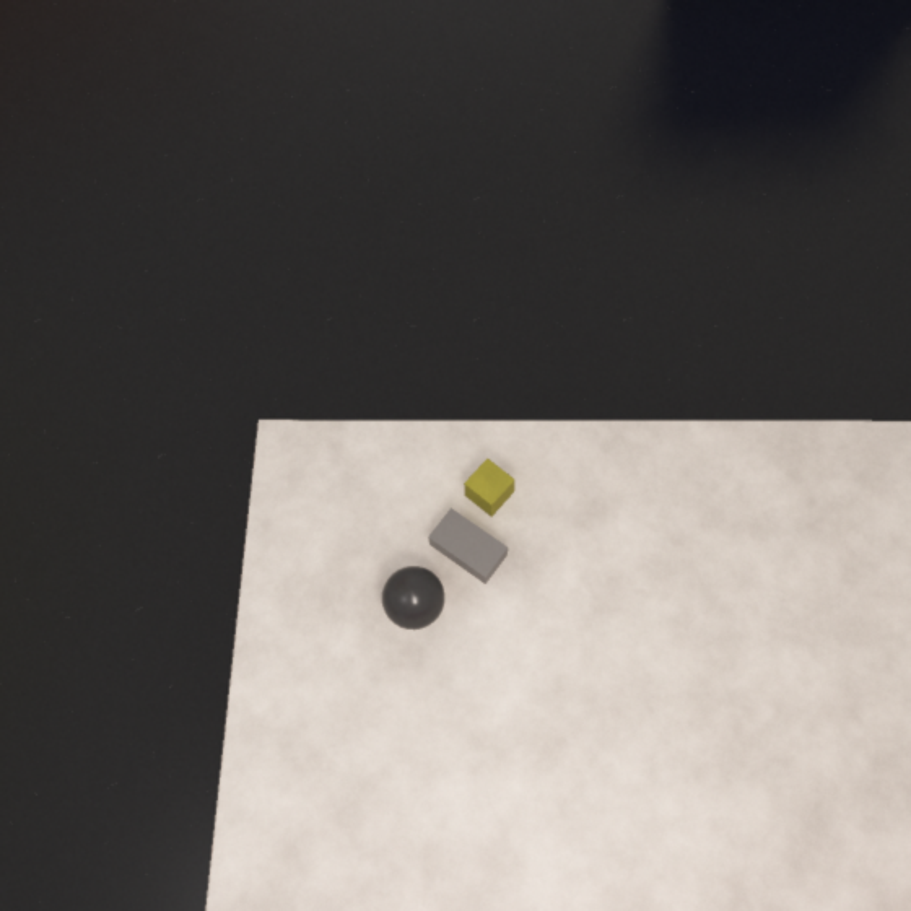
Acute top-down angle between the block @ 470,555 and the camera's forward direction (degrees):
49
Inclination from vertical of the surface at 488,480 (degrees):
90
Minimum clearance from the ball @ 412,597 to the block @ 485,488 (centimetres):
9.7
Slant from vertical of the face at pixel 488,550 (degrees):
90
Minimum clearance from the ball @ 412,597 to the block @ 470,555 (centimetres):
3.0
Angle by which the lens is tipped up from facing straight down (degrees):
23
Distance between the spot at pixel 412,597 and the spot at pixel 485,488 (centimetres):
15.0
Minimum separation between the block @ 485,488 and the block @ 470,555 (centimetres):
2.5
